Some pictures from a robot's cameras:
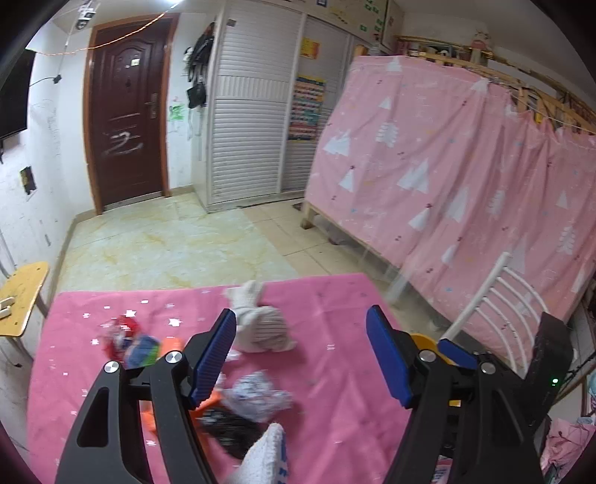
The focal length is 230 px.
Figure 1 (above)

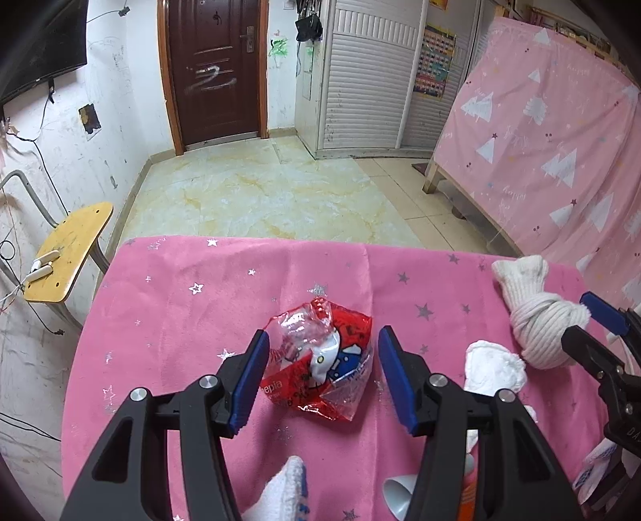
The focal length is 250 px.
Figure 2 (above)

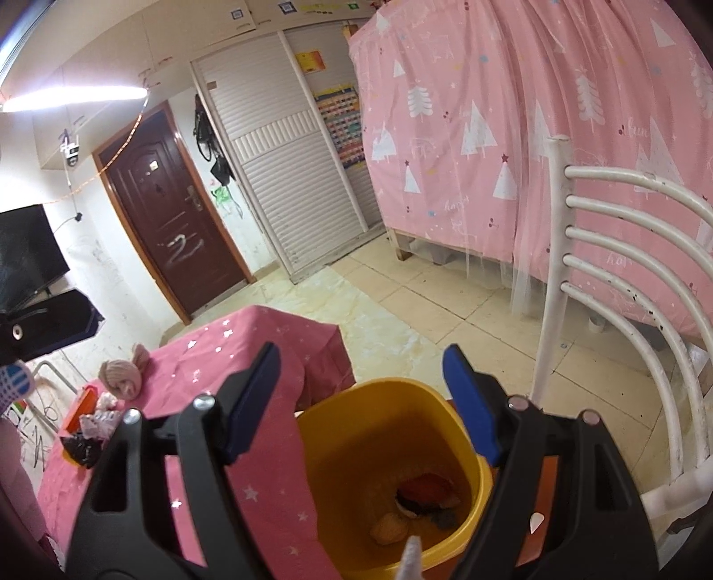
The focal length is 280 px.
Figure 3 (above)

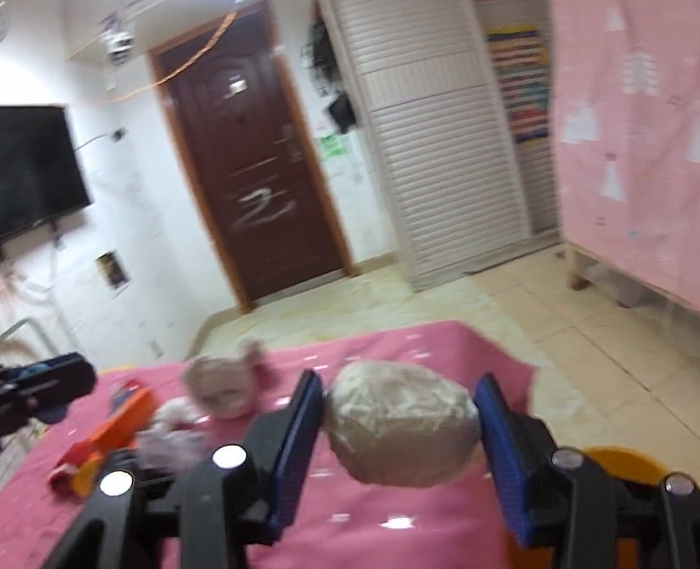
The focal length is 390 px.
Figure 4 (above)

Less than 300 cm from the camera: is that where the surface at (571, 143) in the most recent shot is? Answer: yes
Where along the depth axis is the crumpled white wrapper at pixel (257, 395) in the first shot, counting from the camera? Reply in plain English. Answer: Its depth is about 17 cm.
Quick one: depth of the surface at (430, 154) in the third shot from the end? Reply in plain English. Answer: The camera is 202 cm from the surface at (430, 154) in the third shot from the end.
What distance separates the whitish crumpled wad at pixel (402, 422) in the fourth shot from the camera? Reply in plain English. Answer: It's 10 cm away.
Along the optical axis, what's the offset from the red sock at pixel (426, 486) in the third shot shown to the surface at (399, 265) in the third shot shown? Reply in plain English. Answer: It's 149 cm farther away.
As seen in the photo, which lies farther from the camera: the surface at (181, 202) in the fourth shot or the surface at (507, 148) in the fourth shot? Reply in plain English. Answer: The more distant is the surface at (181, 202) in the fourth shot.
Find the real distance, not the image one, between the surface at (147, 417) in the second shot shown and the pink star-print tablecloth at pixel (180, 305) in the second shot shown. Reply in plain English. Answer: Just about 11 cm.
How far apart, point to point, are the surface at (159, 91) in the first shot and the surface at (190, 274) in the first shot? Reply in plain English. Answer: About 181 cm, straight-line.
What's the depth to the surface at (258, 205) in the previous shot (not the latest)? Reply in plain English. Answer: Around 184 cm.
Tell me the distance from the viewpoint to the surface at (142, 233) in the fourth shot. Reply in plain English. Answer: I'd say 224 cm.
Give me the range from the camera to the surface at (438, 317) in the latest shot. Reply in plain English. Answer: Around 188 cm.
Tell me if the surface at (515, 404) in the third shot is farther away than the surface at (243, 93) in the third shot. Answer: no
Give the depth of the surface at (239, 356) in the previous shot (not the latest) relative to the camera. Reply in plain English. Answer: Close to 26 cm.
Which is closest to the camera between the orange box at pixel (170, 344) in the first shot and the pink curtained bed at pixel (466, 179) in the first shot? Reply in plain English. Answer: Pretty sure it's the orange box.
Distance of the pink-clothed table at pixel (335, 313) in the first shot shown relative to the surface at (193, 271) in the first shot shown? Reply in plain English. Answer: About 127 cm, straight-line.
